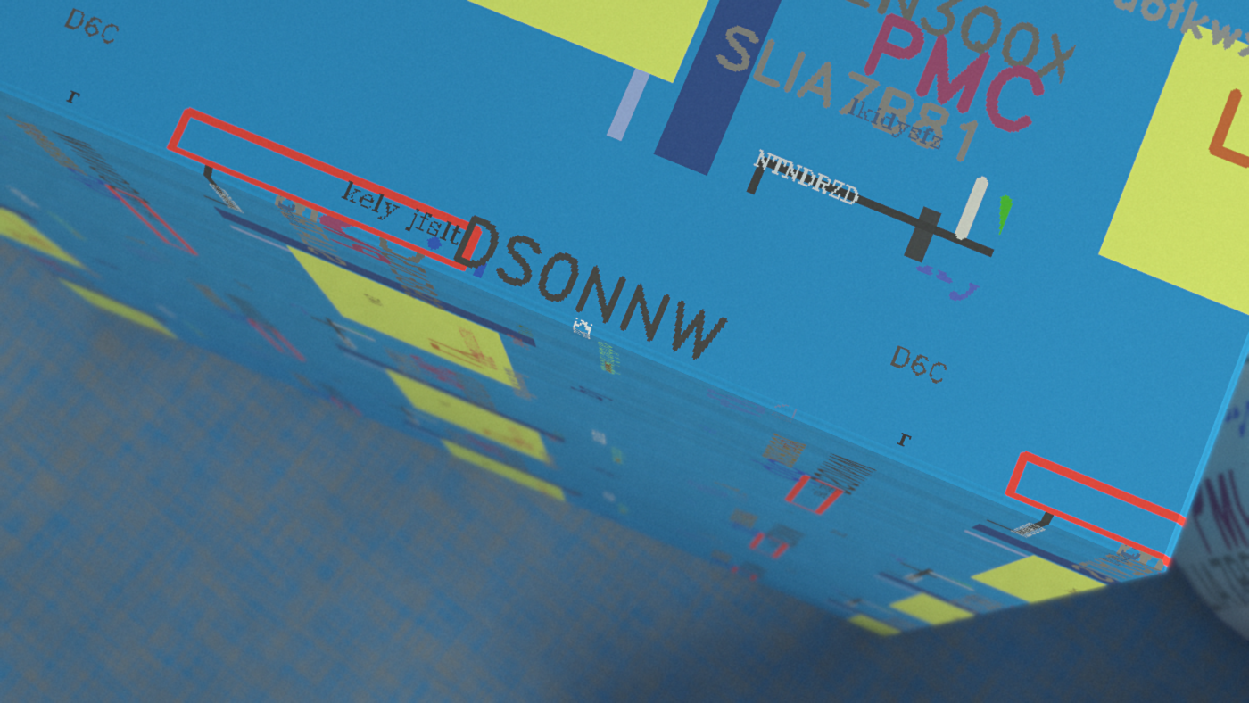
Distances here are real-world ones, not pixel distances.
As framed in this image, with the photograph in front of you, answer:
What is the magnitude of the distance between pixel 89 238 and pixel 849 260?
137 mm

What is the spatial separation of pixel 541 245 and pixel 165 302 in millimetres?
162

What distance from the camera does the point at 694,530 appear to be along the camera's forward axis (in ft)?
1.105

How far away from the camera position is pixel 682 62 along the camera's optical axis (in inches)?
7.38

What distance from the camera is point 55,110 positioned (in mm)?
188

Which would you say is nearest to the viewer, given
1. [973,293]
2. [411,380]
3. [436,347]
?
[973,293]

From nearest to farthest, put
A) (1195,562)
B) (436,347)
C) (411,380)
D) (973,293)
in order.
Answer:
(973,293)
(436,347)
(411,380)
(1195,562)

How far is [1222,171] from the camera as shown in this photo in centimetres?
18.5

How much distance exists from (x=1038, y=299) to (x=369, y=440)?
230 mm

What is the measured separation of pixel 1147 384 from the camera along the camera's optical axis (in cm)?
18.2

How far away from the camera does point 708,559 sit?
0.386 meters

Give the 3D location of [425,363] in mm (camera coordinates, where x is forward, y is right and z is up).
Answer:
(262, -25, -2)

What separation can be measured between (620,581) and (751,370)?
0.213 m

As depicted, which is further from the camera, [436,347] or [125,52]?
[436,347]

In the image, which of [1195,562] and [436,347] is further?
[1195,562]

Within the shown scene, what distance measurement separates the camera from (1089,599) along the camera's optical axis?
39.0 centimetres

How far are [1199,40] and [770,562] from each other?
16.4 cm

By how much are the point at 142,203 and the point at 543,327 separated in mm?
58

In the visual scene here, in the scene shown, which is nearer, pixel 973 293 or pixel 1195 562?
pixel 973 293

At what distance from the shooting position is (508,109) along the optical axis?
0.613 ft

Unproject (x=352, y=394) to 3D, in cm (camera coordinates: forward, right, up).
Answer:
(35.6, -4.7, -0.7)

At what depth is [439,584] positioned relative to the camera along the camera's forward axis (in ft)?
1.284

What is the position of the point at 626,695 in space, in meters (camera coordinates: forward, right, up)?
(0.388, 0.000, -0.065)
